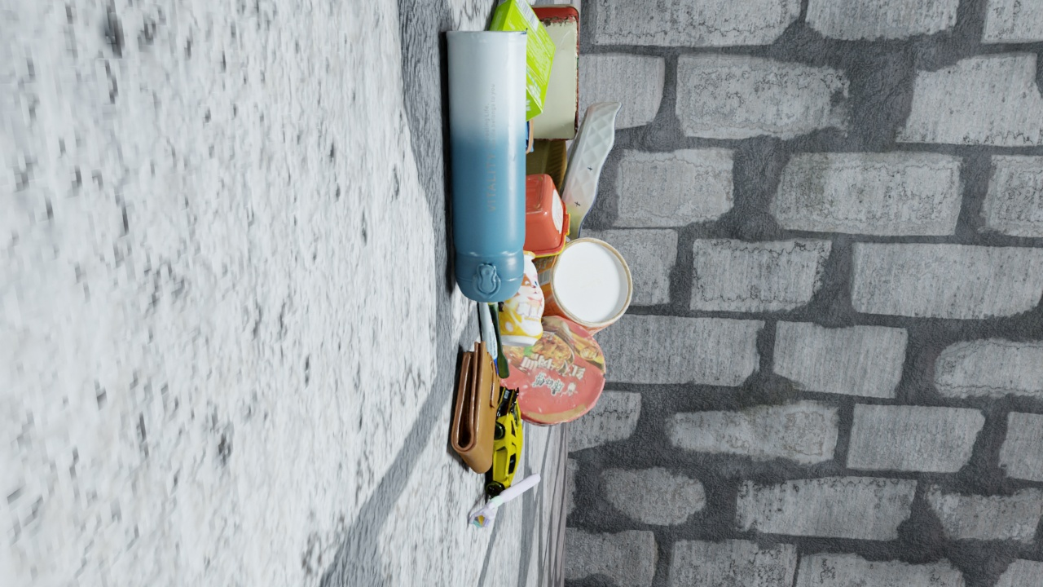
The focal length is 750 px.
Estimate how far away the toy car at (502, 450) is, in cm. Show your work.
Edge pixels: (515, 389), (497, 495)
Physical size across the line of sight ≈ 12.8 cm
Size in pixels = √((515 − 497)² + (495 − 389)²) = 108 px
Depth = focal length × physical size ÷ size in pixels = 750 × 12.8 ÷ 108 = 88.9 cm
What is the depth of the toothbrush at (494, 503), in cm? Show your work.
Edge pixels: (471, 524), (540, 475)
Physical size across the line of sight ≈ 9.7 cm
Size in pixels = √((540 − 471)² + (524 − 475)²) = 85 px
Depth = focal length × physical size ÷ size in pixels = 750 × 9.7 ÷ 85 = 85.6 cm
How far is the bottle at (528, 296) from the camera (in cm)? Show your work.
Edge pixels: (526, 252), (519, 346)
Physical size across the line of sight ≈ 11.0 cm
Size in pixels = √((526 − 519)² + (346 − 252)²) = 94 px
Depth = focal length × physical size ÷ size in pixels = 750 × 11.0 ÷ 94 = 87.8 cm
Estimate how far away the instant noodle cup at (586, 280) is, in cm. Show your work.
Edge pixels: (592, 237), (592, 333)
Physical size across the line of sight ≈ 13.2 cm
Size in pixels = 333 − 237 = 96 px
Depth = focal length × physical size ÷ size in pixels = 750 × 13.2 ÷ 96 = 103.1 cm
